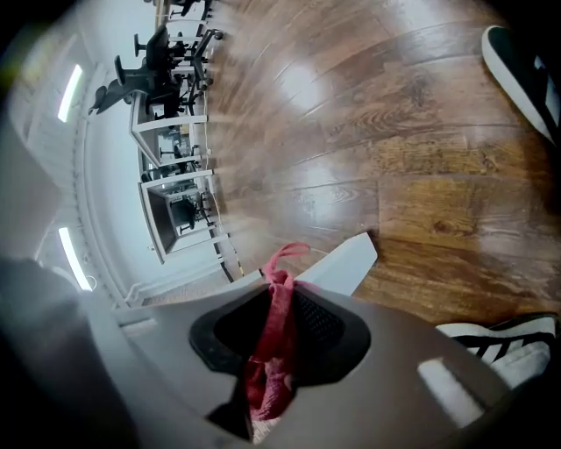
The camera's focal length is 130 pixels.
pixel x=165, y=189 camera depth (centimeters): 238.2
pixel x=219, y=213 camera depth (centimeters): 153.4
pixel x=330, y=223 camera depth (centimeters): 29.7
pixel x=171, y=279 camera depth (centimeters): 241.2
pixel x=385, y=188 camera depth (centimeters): 18.3
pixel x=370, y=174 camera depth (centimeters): 19.6
